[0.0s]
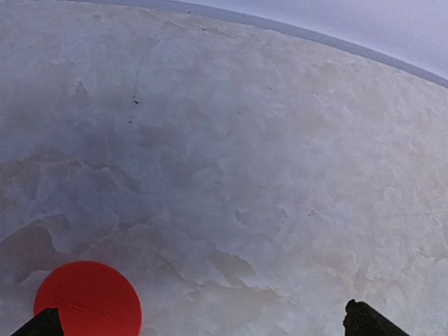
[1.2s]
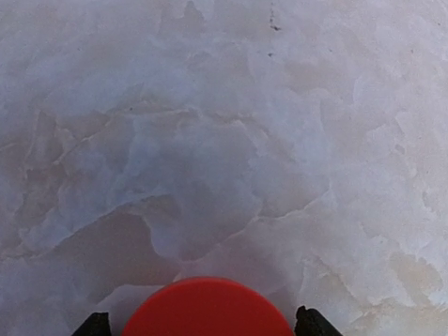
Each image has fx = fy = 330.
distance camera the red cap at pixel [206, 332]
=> 8.1 cm
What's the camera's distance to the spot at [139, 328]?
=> 8.1 cm
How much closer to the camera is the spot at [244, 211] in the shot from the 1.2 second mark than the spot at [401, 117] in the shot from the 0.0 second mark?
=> 19.3 cm
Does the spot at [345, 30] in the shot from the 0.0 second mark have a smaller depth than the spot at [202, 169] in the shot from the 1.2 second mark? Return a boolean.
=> false
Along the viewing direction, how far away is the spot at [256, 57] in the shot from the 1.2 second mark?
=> 13.0 cm
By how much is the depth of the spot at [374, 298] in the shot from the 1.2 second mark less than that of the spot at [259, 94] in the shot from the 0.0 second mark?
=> 13.8 cm
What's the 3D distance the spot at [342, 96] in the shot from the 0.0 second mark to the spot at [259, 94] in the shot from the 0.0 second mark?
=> 8.8 cm
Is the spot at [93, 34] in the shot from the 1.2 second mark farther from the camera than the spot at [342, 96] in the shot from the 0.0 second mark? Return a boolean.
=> false
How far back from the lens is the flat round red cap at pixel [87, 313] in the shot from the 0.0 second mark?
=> 13.3 cm
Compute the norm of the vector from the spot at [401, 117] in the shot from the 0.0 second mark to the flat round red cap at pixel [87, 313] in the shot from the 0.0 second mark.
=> 32.0 cm
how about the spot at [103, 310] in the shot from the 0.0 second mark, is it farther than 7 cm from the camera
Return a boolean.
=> true
